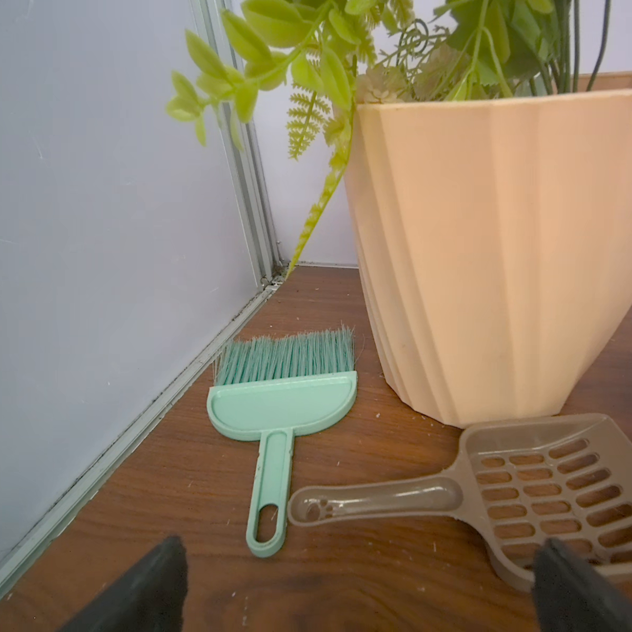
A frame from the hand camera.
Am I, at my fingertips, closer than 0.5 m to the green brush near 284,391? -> Yes.
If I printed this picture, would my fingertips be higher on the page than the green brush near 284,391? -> No.
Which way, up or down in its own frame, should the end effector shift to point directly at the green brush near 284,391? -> Down.
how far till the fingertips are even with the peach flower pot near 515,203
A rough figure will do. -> Approximately 10 cm.
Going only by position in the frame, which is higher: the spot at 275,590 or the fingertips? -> The fingertips.
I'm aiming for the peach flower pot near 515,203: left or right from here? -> Right.
